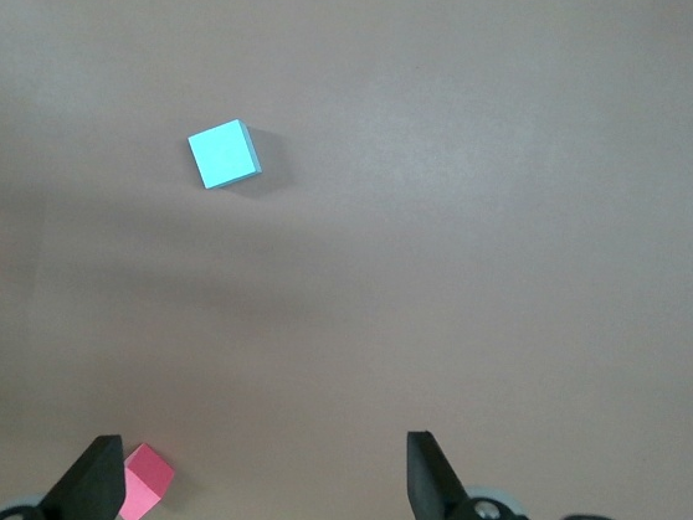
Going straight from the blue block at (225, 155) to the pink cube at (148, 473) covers 41.9 centimeters.
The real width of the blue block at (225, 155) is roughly 6.4 centimeters.
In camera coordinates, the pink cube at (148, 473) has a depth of 62.1 centimeters.
